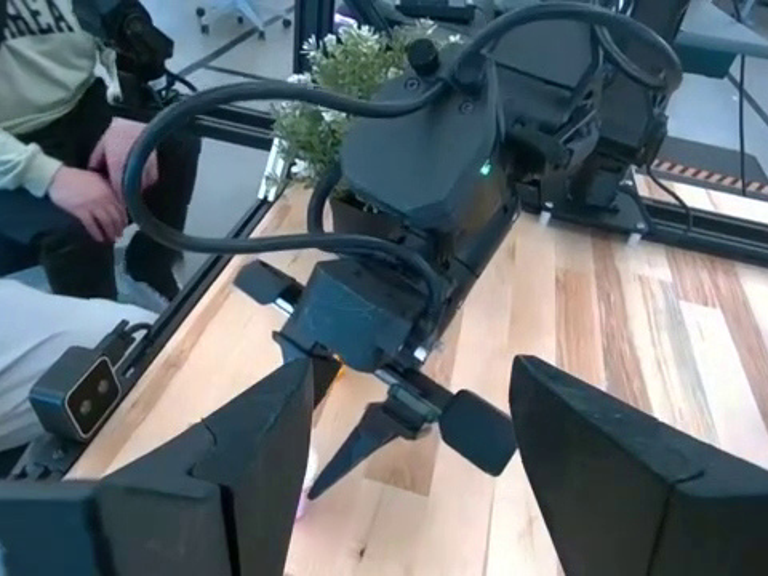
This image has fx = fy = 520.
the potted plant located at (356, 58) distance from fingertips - 14.2 inches
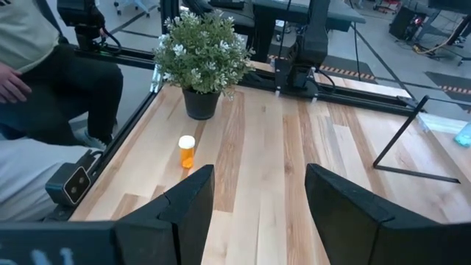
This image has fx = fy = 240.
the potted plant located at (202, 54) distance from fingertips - 14.4 inches
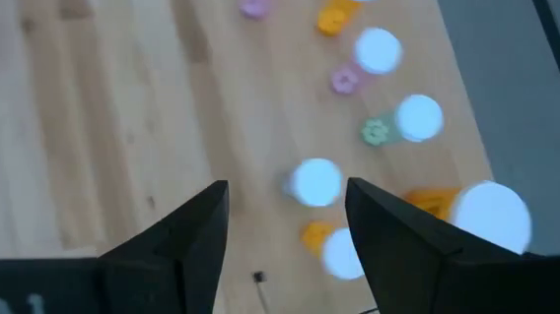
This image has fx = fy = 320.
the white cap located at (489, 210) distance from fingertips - 5.3 inches
